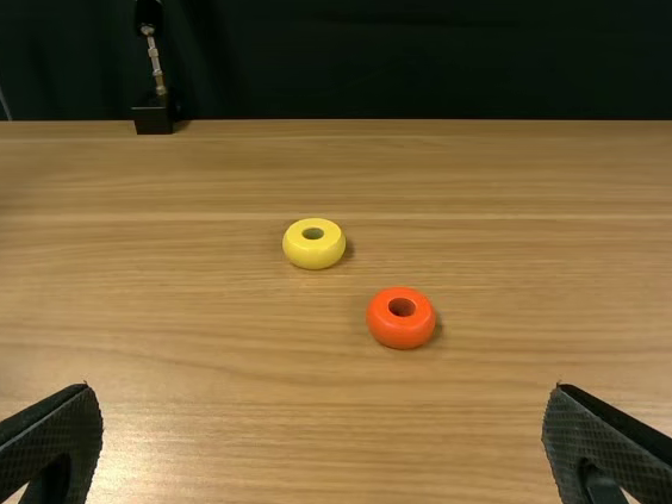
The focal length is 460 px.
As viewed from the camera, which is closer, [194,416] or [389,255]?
[194,416]

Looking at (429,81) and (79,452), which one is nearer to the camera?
(79,452)

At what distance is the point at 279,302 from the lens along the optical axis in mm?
329

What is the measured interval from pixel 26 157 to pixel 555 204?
22.39 inches

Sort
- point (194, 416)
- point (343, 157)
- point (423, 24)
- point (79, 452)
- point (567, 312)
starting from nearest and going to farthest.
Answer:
point (79, 452) → point (194, 416) → point (567, 312) → point (343, 157) → point (423, 24)

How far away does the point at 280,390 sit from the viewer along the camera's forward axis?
0.884 ft

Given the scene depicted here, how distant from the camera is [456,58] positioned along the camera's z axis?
65.7 centimetres

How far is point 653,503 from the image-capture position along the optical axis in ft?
0.219

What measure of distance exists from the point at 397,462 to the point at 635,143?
1.641 feet

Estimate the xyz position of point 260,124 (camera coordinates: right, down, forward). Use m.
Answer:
(-0.097, -0.164, 0.587)

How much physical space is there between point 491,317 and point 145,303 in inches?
9.48

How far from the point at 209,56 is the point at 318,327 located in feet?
1.732

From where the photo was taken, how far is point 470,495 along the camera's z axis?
0.735 ft

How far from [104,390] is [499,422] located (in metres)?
0.226

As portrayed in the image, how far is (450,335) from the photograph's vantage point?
0.305m

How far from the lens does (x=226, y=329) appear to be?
0.307 m

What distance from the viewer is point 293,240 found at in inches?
13.96

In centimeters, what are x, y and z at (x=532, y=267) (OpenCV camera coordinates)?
(15.1, 1.2, 36.1)

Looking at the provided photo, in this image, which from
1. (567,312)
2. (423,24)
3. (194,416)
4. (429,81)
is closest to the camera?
(194,416)

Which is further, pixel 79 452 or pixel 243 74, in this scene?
pixel 243 74

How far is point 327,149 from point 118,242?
250mm

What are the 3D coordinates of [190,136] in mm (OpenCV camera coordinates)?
(-179, -142, 559)

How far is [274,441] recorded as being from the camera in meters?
0.244
